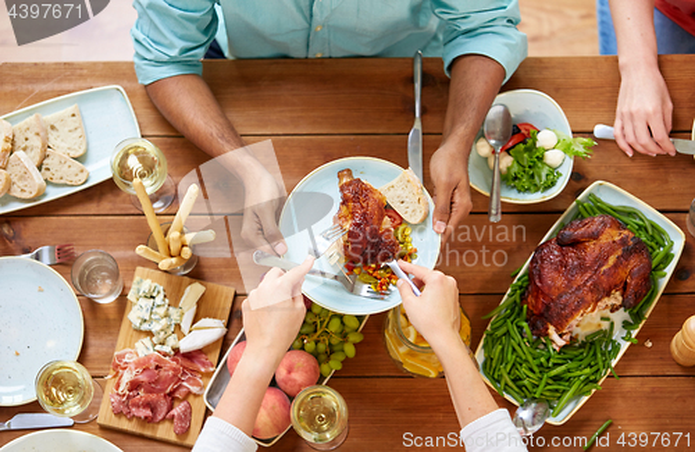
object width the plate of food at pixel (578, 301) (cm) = 19.5
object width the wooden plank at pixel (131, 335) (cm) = 15.0
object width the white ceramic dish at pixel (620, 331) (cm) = 20.0
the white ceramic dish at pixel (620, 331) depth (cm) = 92.4
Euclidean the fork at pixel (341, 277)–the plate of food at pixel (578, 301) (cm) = 34.6
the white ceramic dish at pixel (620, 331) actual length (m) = 0.371
